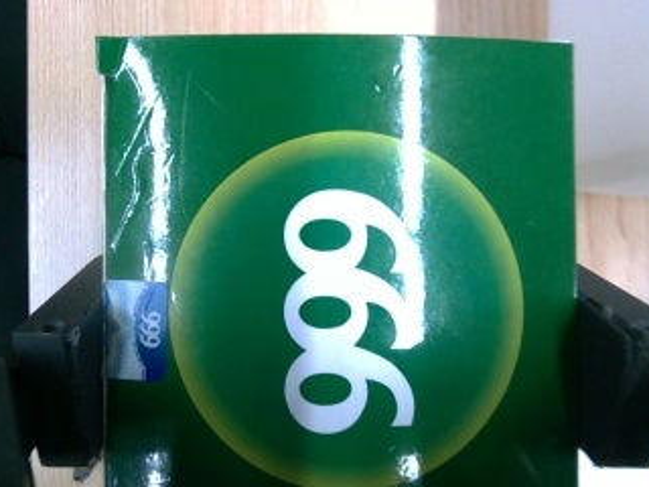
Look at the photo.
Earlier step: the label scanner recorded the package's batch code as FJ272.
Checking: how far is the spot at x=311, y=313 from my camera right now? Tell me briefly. The camera is 7.2 cm from the spot at x=311, y=313.
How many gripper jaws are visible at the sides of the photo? Two gripper jaws are visible.
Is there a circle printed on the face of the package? Yes, there is.
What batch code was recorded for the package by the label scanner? FJ272.
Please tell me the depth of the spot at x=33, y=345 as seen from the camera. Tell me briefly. Depth: 6.0 cm.
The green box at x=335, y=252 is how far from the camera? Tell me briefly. 7.2 cm or so.
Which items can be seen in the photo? A box, black gripper jaws and a wooden surface.
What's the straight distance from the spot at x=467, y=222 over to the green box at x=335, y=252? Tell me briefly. Just about 2.2 cm.
